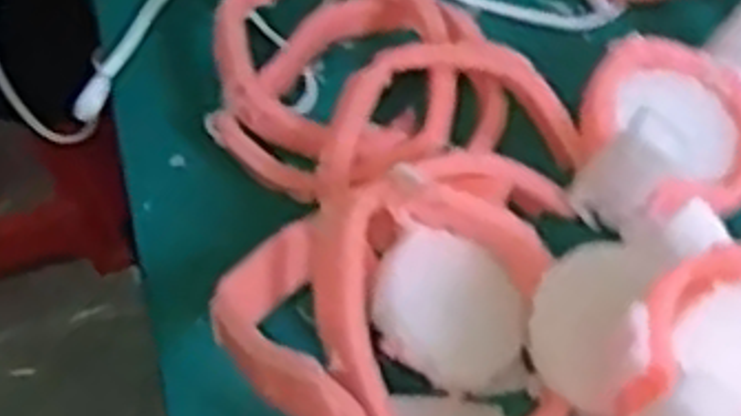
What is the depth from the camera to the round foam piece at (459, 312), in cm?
62.8
